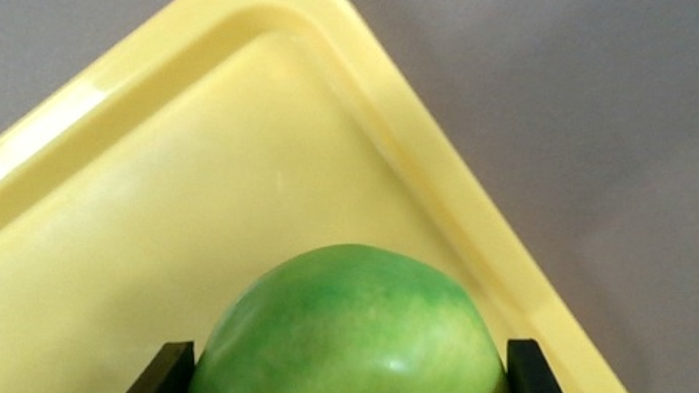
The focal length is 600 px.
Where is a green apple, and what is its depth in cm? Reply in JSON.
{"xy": [350, 386], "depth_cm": 12.6}
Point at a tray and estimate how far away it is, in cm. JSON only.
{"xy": [250, 132], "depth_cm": 23.2}
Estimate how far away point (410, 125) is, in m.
0.207
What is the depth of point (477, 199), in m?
0.214
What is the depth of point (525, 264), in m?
0.222
